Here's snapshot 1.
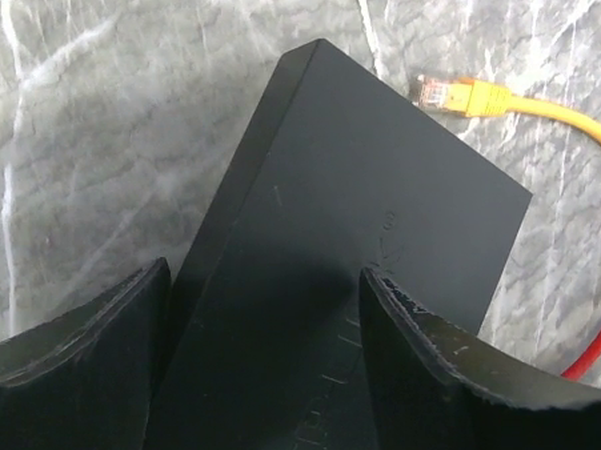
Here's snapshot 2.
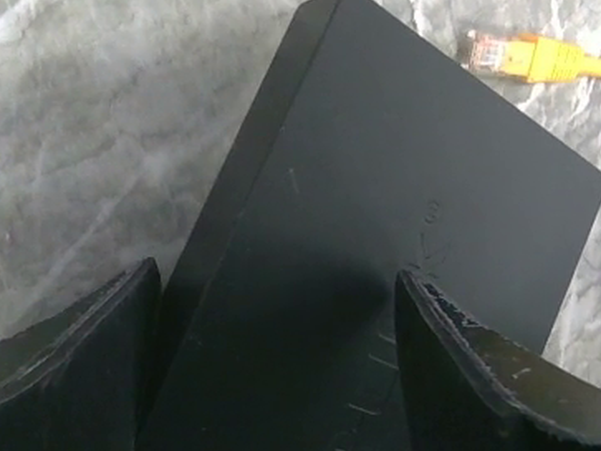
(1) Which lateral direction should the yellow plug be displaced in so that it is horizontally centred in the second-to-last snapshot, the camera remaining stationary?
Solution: left
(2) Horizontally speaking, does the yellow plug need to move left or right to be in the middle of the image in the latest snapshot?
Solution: left
